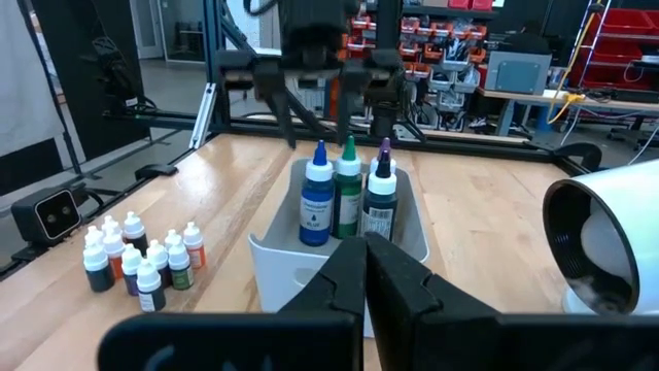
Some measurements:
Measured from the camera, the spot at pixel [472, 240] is 1.4 ft away.
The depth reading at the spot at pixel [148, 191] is 1.6 ft.
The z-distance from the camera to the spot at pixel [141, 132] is 10.1 ft.
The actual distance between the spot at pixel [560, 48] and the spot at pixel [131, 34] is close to 13.5 ft.
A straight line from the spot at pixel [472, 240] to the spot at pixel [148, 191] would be 1.5 ft long.
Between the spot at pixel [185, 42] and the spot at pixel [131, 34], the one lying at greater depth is the spot at pixel [185, 42].
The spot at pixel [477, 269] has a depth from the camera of 1.2 ft.
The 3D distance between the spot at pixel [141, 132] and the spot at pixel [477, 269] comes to 11.0 ft.
